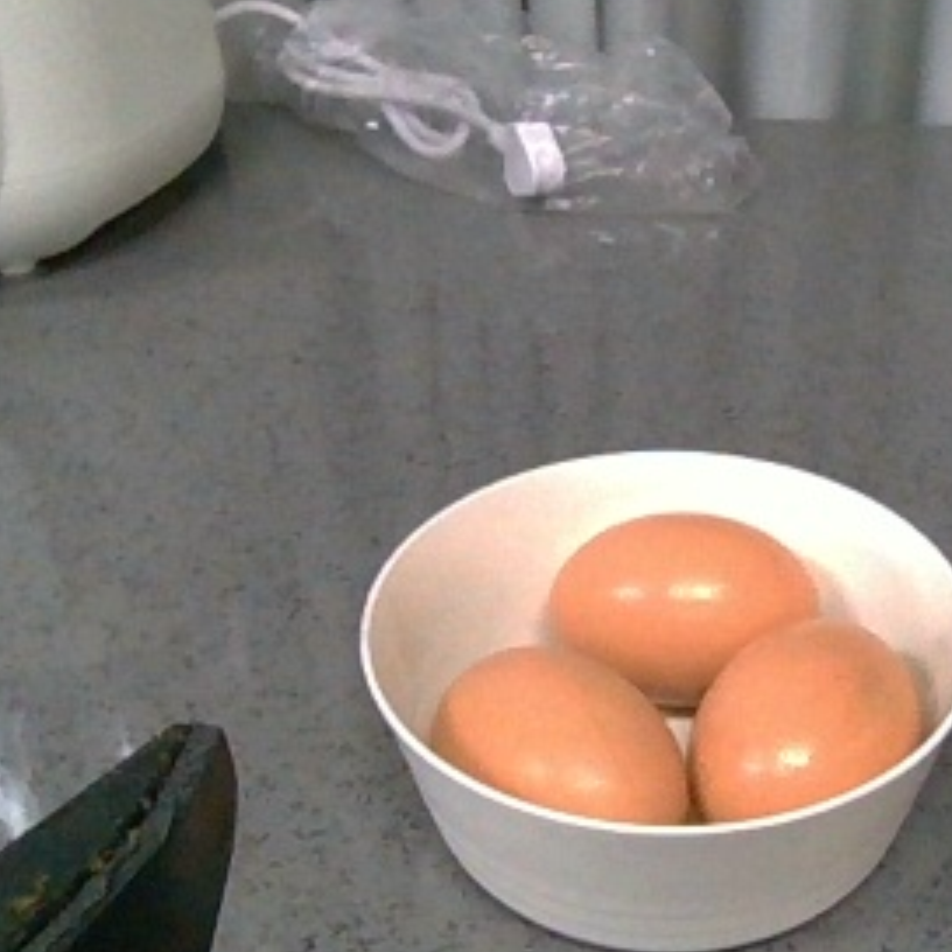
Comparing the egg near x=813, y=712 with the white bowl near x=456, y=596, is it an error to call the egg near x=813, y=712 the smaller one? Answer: no
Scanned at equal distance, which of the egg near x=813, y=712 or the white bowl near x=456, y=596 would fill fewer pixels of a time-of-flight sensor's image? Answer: the egg
